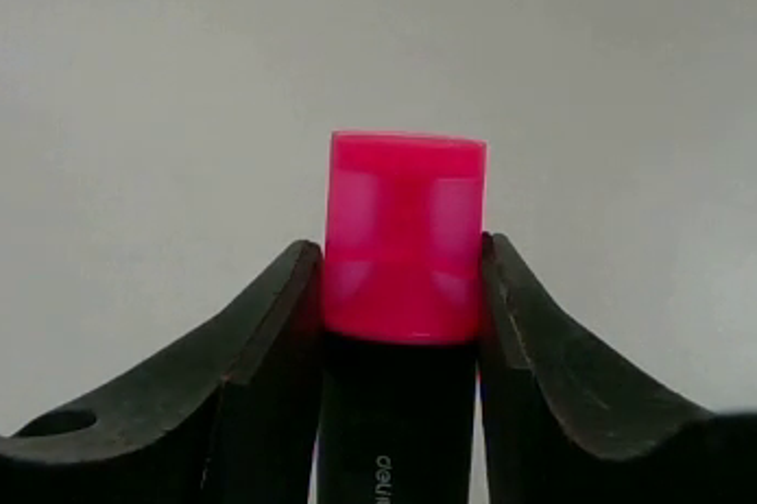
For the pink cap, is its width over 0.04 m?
No
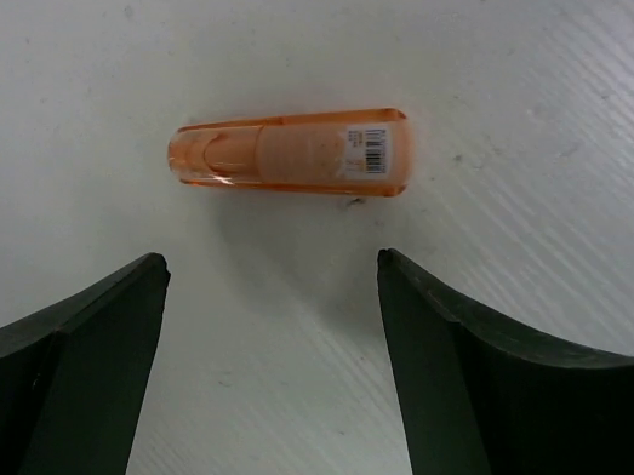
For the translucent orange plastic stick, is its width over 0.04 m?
No
